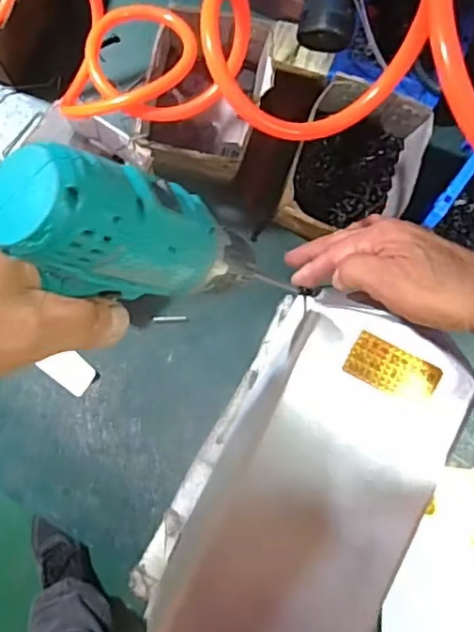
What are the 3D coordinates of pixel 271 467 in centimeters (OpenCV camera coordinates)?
(2.2, 10.5, 44.6)

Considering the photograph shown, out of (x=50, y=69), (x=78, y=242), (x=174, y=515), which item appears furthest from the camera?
(x=50, y=69)

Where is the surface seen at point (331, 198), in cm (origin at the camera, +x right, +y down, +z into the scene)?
(9.4, -12.3, 62.7)

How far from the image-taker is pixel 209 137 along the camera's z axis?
625mm

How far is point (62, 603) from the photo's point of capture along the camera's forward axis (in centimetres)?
110.4

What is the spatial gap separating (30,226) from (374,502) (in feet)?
1.088

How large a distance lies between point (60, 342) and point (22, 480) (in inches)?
16.61

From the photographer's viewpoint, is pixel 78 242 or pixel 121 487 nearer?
pixel 78 242

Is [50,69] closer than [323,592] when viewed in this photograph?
No

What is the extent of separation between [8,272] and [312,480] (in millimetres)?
277

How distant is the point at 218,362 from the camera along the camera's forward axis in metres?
0.646

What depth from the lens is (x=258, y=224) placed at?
640 mm

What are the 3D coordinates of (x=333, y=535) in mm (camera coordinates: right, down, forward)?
(64, 150, 447)

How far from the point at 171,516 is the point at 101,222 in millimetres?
410

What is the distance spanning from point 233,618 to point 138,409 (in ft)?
0.790

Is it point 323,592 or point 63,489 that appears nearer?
point 323,592

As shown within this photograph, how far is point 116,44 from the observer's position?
631 mm

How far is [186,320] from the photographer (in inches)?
25.13

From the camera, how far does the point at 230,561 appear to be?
454 millimetres

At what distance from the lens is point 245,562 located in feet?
1.493

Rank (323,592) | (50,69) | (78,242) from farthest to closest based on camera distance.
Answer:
(50,69), (323,592), (78,242)

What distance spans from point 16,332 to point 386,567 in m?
0.331

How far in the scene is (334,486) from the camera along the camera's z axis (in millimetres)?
440
